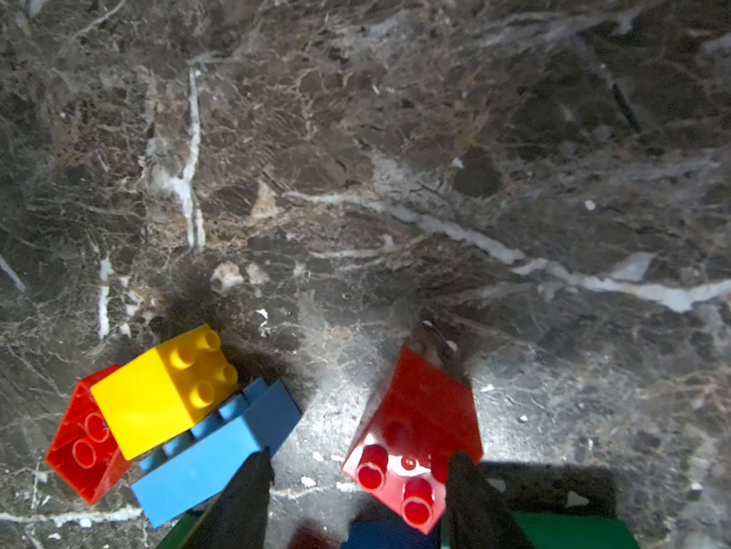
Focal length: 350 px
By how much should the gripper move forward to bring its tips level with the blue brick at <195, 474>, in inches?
0.9
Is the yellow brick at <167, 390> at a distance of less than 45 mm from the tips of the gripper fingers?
no
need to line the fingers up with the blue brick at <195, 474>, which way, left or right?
left
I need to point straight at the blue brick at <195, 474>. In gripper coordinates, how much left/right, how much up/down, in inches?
2.4 to the left, 1.5 down
